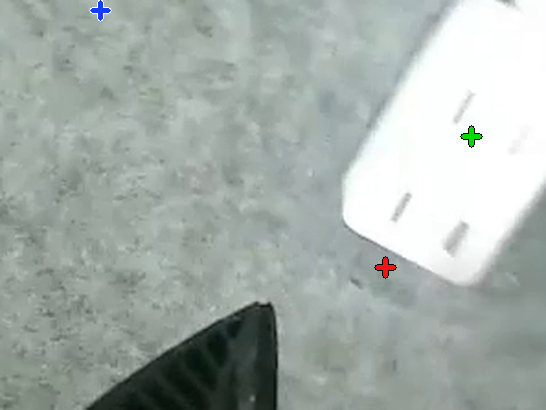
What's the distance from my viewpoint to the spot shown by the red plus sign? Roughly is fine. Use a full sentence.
The spot shown by the red plus sign is at a depth of 19 centimetres.

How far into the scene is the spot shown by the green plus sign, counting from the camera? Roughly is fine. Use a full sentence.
The distance between the lens and the spot shown by the green plus sign is 15 centimetres.

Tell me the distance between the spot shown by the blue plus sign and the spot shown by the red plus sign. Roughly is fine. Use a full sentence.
The distance of the spot shown by the blue plus sign from the spot shown by the red plus sign is about 8 centimetres.

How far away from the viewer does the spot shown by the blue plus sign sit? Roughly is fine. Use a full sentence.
The distance between the lens and the spot shown by the blue plus sign is 17 centimetres.

